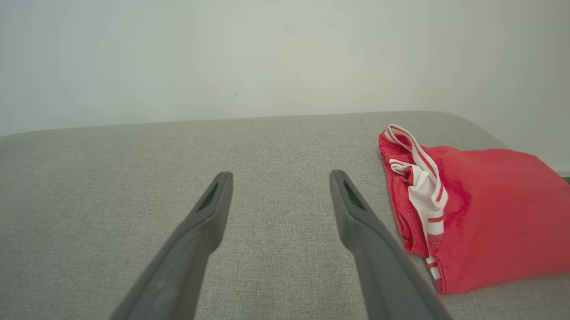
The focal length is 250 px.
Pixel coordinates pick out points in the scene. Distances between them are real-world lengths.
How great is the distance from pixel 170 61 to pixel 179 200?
449mm

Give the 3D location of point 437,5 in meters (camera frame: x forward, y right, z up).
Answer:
(0.491, 0.312, 0.317)

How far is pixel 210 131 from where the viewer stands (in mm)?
421

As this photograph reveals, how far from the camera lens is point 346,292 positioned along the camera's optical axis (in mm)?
179

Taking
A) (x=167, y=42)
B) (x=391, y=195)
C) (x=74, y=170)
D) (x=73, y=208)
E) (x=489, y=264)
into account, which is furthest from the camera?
(x=167, y=42)

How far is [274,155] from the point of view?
0.330 m

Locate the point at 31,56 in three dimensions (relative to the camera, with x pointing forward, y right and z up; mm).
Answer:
(598, -636, 260)

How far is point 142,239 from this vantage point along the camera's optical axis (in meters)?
0.229

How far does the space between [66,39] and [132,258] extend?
64.4 cm

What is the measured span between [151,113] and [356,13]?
1.822 ft

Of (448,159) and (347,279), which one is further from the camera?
(448,159)

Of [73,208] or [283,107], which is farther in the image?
[283,107]

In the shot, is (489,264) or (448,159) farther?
(448,159)

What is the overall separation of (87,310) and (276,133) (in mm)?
301

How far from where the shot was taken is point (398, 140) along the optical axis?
0.293m

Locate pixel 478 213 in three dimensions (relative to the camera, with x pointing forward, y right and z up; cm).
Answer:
(19.1, 16.0, -4.4)

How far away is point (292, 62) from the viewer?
0.569m

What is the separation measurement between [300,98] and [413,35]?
0.279m

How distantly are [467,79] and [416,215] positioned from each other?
52.0 cm

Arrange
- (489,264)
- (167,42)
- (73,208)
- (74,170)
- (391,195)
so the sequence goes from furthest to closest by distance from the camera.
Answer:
(167,42) > (74,170) > (73,208) > (391,195) > (489,264)

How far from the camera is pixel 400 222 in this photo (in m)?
0.216

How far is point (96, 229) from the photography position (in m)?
0.242

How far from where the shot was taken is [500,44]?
515 mm
